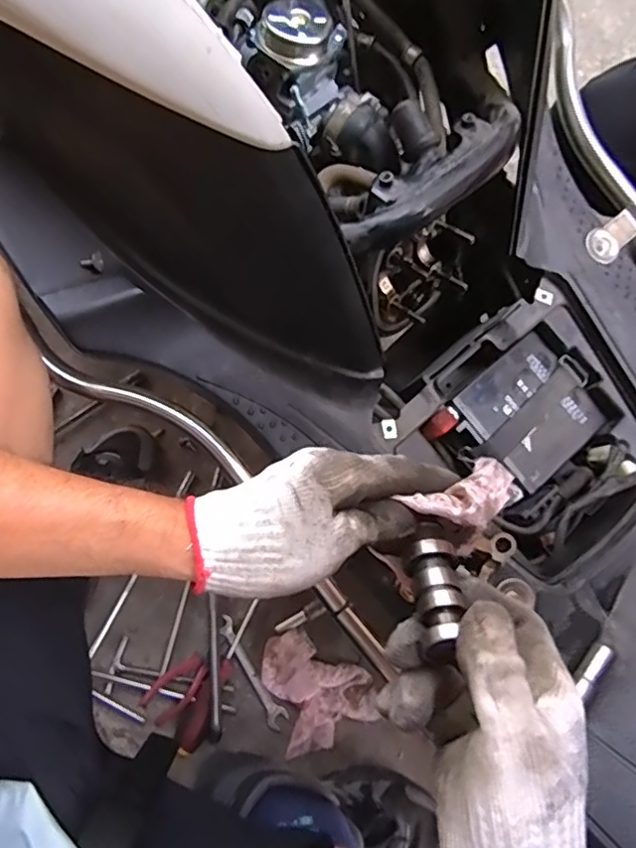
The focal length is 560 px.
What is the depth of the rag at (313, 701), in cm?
70.0
